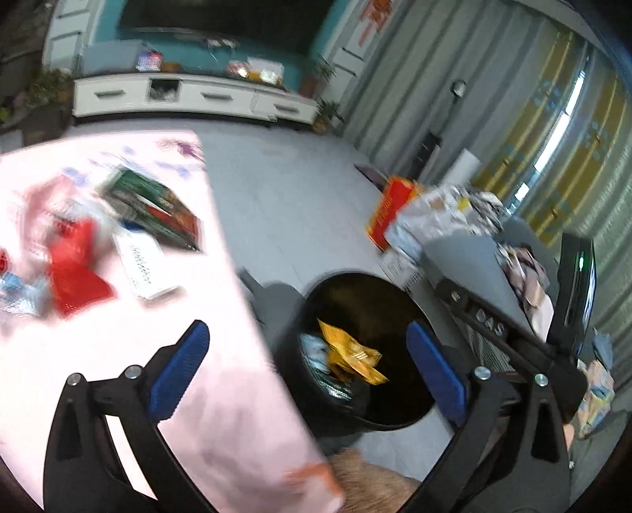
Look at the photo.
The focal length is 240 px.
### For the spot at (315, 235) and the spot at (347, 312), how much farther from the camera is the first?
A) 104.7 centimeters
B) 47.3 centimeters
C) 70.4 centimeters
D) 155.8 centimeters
C

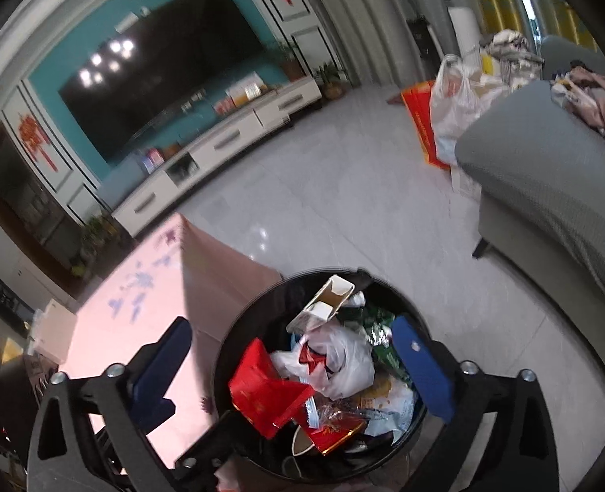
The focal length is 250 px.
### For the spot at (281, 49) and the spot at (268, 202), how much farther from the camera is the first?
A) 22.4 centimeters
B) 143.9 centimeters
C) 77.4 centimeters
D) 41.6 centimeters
D

